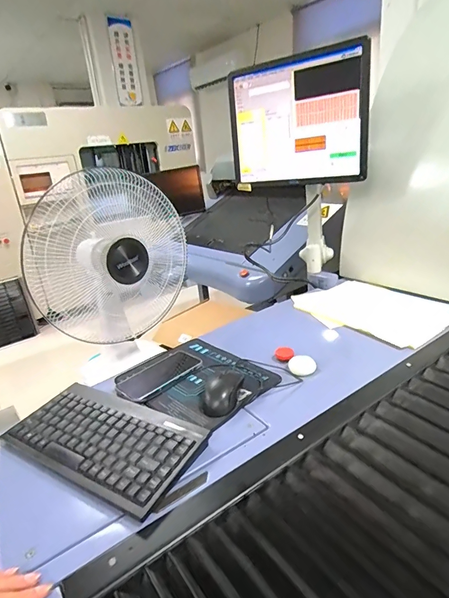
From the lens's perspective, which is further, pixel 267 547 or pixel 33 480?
pixel 33 480

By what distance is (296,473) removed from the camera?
0.482m

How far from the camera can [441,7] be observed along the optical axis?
87.5cm

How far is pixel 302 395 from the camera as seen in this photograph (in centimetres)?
62.3

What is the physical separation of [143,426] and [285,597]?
0.274 meters

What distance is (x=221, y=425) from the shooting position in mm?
569

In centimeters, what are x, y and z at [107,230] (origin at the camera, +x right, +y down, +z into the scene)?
(-35.5, -20.9, 113.0)

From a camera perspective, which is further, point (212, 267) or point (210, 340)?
point (212, 267)

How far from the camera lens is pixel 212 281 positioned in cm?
223.5

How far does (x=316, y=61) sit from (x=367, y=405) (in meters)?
0.788

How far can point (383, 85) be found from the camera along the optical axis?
101.1 cm

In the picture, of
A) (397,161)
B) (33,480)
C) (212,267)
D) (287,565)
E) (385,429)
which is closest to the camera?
(287,565)

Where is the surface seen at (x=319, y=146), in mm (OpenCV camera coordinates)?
(241, -390, 949)

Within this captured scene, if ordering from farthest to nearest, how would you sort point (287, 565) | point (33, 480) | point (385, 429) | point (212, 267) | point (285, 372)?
point (212, 267)
point (285, 372)
point (385, 429)
point (33, 480)
point (287, 565)

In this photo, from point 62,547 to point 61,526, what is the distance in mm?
25

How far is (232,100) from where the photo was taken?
1047 millimetres

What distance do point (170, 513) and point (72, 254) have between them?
87.7cm

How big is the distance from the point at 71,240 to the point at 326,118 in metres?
0.754

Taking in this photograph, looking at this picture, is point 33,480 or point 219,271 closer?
point 33,480

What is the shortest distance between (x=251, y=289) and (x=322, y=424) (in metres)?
1.239

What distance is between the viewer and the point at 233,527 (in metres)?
0.422

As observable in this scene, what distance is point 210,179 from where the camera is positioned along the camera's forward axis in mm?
2648

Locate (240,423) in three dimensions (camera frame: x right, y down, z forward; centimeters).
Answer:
(2.4, 19.2, 57.3)
